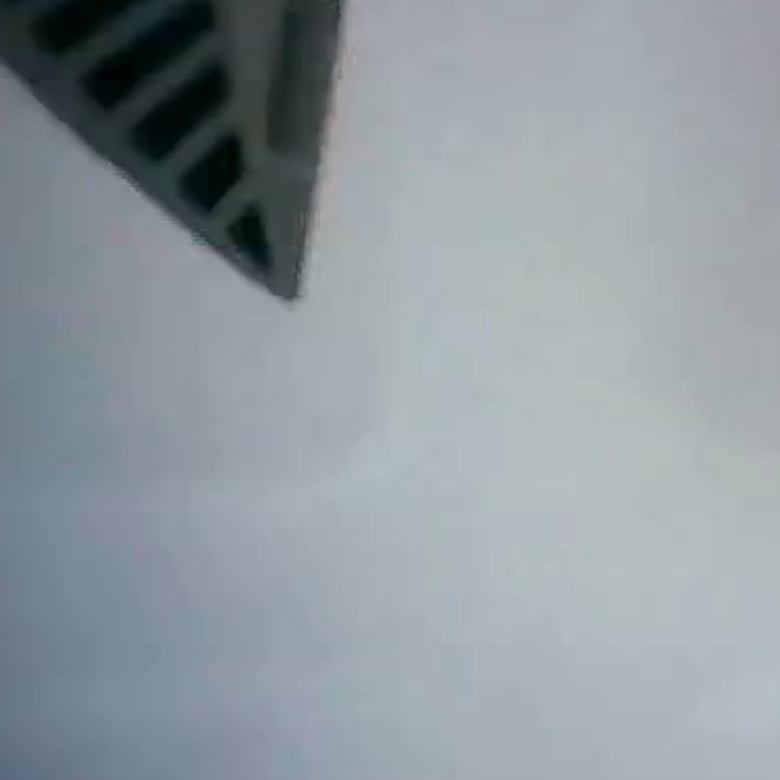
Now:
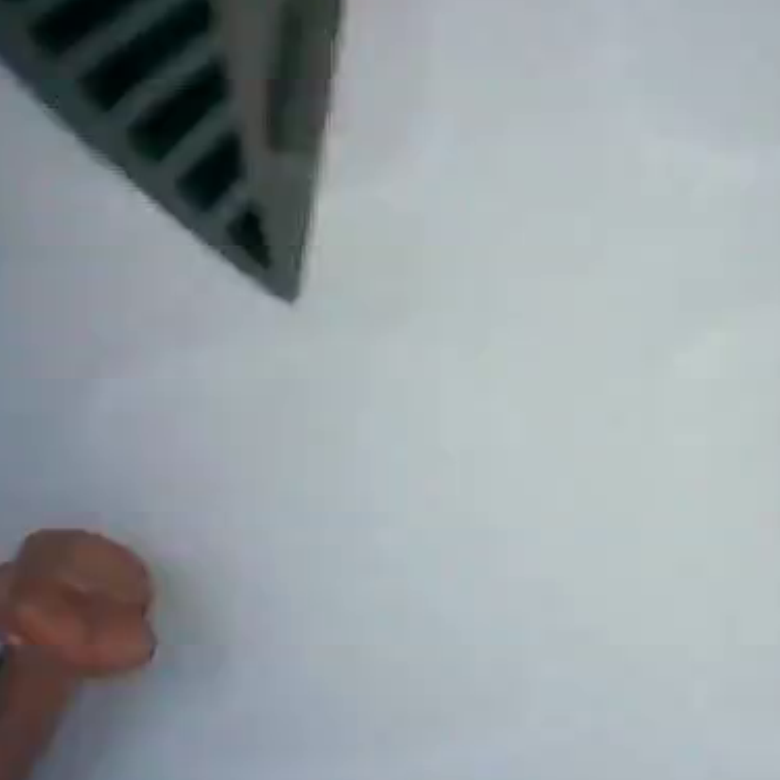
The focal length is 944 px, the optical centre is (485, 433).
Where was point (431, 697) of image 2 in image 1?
[436, 581]
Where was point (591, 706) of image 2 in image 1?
[634, 591]
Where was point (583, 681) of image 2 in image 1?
[623, 561]
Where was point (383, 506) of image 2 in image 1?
[375, 347]
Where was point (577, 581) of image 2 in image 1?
[616, 440]
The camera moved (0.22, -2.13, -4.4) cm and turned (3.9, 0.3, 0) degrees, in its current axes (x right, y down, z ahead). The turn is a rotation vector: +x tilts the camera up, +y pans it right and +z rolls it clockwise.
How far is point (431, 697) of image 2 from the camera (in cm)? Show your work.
Same point in image 1: (436, 581)
Lens distortion: small
Without the rotation = (436, 581) rotated by (-3.9, -0.3, 0) degrees = (430, 648)
Disparity in y = 648 - 697 = -49 px
Pixels from centre = 648 - 433 = 215 px
Depth = (focal length * move down - pixels from centre * move ahead) / disparity = (944 * (-2.13) - 215 * (-4.4)) / (-49) = (-2010.72 - (-946)) / (-49) = -1064.72 / (-49) = 21.7 cm
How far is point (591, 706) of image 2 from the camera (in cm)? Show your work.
Same point in image 1: (634, 591)
Lens distortion: small
Without the rotation = (634, 591) rotated by (-3.9, -0.3, 0) degrees = (631, 658)
Disparity in y = 658 - 706 = -48 px
Pixels from centre = 658 - 433 = 225 px
Depth = (focal length * move down - pixels from centre * move ahead) / disparity = (944 * (-2.13) - 225 * (-4.4)) / (-48) = (-2010.72 - (-990)) / (-48) = -1020.72 / (-48) = 21.3 cm
